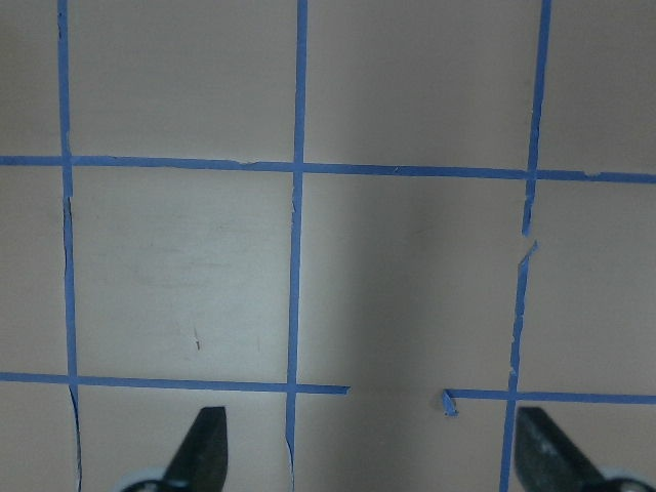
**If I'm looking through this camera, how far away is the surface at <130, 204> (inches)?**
Judging by eye, the surface at <130, 204> is 19.5 inches from the camera.

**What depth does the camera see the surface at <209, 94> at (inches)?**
In this image, the depth of the surface at <209, 94> is roughly 19.0 inches.

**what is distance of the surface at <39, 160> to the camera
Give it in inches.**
Along the camera's viewing axis, the surface at <39, 160> is 19.3 inches out.

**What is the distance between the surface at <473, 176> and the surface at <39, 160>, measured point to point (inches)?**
The actual distance between the surface at <473, 176> and the surface at <39, 160> is close to 17.6 inches.

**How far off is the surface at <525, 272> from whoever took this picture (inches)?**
The z-distance from the camera to the surface at <525, 272> is 19.7 inches.

